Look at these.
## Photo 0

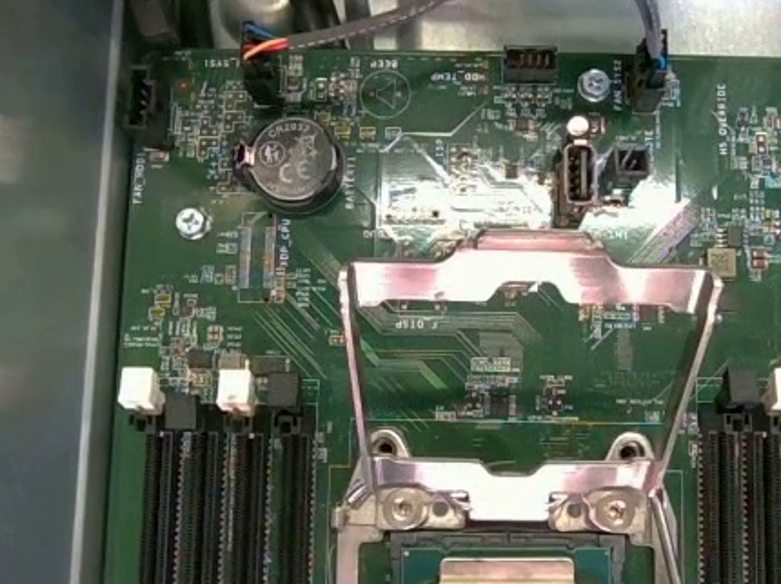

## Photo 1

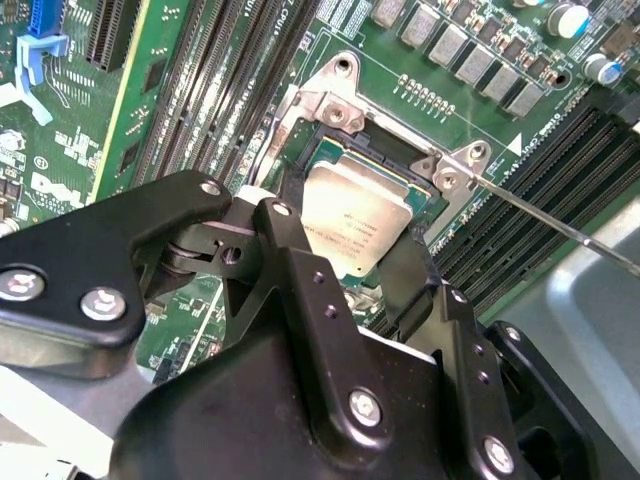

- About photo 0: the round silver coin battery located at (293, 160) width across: 2 centimeters.
